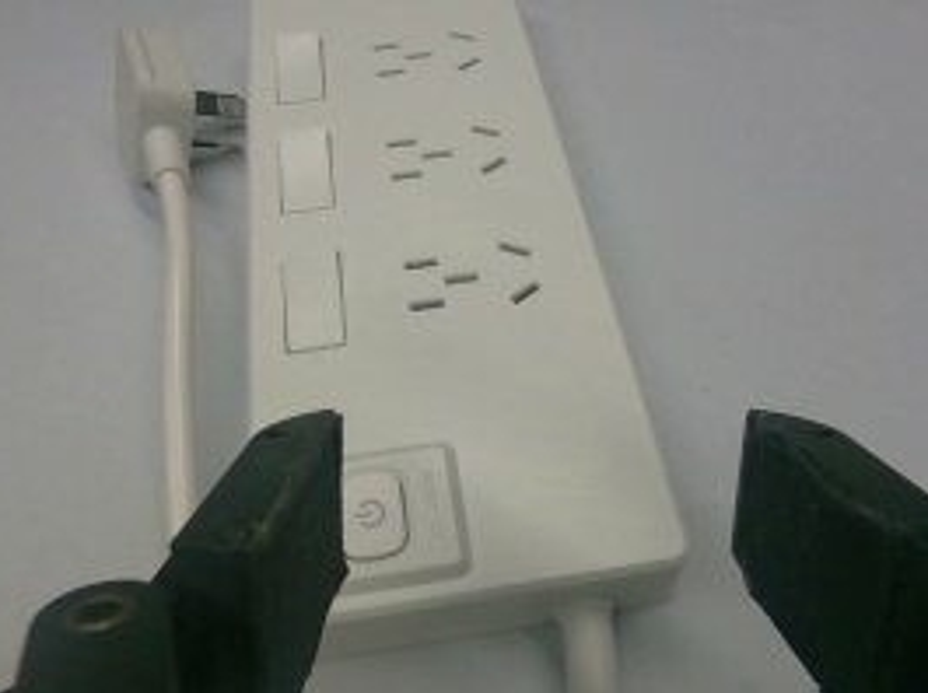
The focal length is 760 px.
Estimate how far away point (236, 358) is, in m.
0.20
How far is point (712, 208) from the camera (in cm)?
22.7
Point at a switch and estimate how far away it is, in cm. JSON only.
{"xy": [376, 533], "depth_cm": 14.6}
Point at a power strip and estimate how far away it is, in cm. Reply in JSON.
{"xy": [432, 320], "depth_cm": 17.5}
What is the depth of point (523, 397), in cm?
16.3
